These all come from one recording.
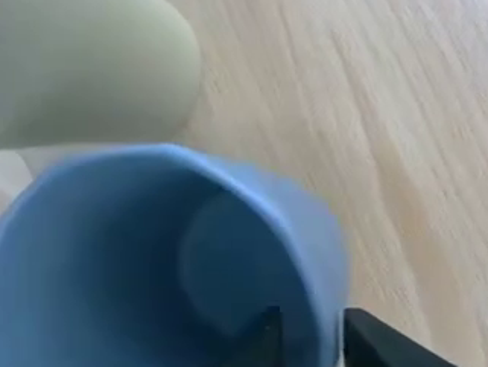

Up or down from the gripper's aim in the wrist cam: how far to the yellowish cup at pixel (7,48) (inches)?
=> 2.3 in up
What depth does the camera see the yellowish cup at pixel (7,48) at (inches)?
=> 3.9 in
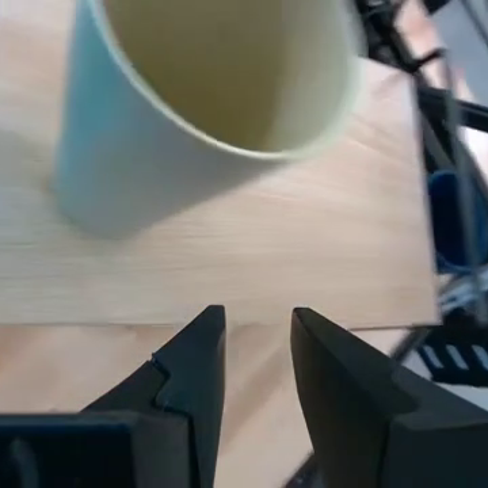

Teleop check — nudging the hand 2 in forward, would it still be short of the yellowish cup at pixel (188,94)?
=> Yes
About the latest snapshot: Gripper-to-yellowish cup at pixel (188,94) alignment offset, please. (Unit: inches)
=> 0.9 in to the left, 2.1 in up
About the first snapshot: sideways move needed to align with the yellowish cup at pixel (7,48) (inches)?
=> 2.6 in to the left
